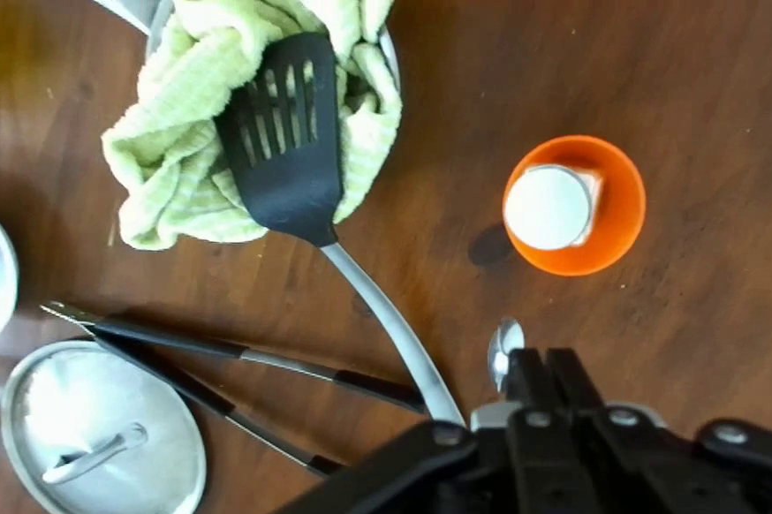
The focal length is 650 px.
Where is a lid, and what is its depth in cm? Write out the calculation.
Pixel: (105, 442)
Opposite edges: (4, 389), (198, 502)
Span in the image = √((198 − 4)² + (502 − 389)²) = 225 px
Real span ≈ 19.4 cm
Distance = focal length × real span / span in the image = 650 × 19.4 / 225 = 56.0 cm
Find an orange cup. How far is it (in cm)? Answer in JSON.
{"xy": [622, 213], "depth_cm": 36.6}
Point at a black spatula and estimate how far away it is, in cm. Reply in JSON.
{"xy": [291, 168], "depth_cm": 36.7}
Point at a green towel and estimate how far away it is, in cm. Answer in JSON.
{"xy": [167, 177], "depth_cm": 37.0}
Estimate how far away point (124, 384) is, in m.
0.54
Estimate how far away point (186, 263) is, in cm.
50.8
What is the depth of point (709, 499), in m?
0.10
